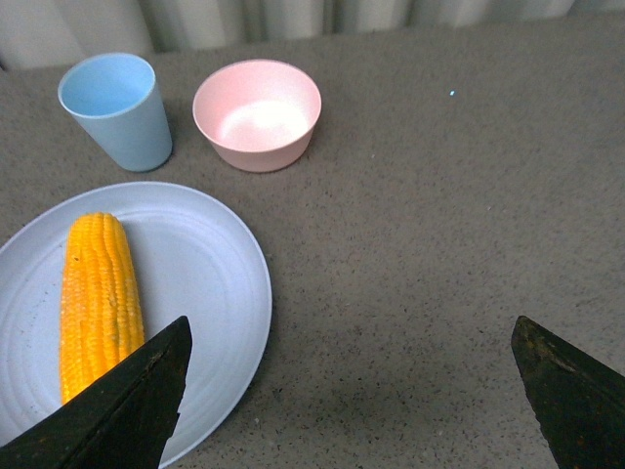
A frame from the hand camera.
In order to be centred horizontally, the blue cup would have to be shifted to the right.
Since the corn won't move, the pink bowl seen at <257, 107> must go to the left in the image to meet it.
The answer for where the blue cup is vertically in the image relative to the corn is up.
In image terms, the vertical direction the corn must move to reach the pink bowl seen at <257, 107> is up.
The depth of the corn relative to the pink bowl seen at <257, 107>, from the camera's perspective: closer.
